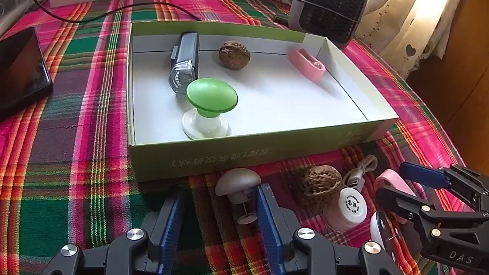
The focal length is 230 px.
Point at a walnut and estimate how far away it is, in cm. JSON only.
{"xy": [235, 55], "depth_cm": 20.4}
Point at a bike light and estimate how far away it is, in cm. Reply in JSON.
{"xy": [184, 63], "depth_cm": 16.5}
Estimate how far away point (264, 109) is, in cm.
19.1
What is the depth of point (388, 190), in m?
0.137
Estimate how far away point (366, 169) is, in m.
0.164
